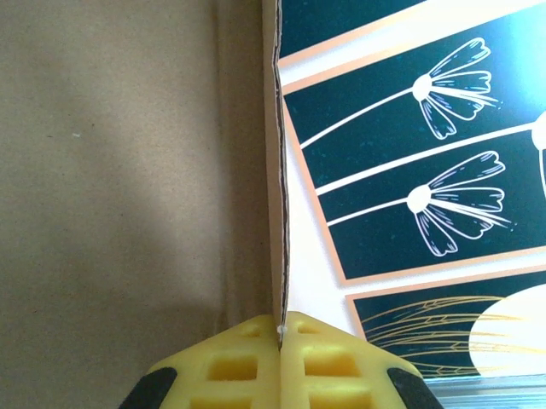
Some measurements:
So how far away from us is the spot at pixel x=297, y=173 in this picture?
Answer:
Roughly 0.480m.
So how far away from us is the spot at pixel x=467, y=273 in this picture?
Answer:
Roughly 0.504m.
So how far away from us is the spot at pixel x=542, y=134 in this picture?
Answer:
Roughly 0.402m.
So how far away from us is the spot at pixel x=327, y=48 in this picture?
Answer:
Roughly 0.404m.
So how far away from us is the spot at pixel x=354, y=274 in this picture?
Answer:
Roughly 0.542m.
